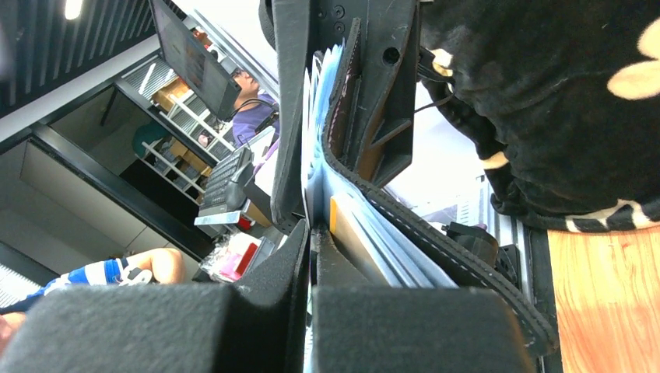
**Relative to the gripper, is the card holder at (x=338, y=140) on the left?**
No.

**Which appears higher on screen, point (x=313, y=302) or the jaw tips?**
The jaw tips.

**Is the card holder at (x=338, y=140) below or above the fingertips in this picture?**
Above.

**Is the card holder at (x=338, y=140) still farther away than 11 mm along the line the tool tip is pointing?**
Yes.

